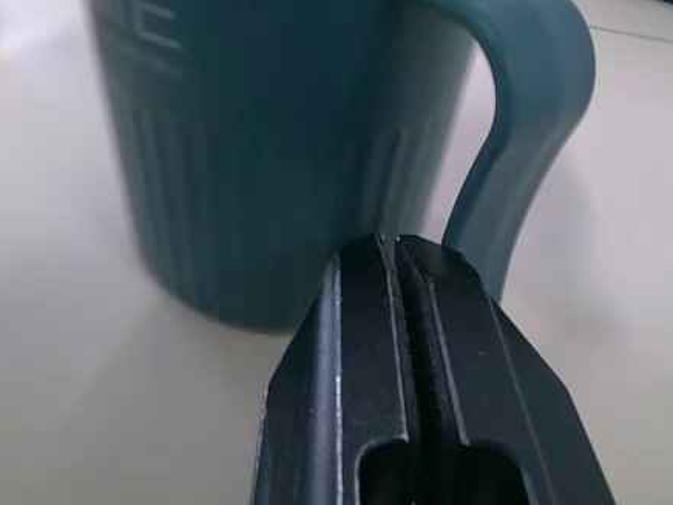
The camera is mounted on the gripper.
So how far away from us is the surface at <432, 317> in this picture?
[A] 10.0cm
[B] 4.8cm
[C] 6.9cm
[C]
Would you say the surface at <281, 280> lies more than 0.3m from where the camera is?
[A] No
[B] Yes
[A]
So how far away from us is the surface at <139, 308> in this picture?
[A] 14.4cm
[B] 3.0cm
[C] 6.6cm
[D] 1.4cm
[A]
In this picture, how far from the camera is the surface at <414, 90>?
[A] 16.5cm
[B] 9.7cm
[B]
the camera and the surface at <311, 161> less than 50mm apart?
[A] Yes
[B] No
[B]
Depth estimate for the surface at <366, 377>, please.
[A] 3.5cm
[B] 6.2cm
[B]
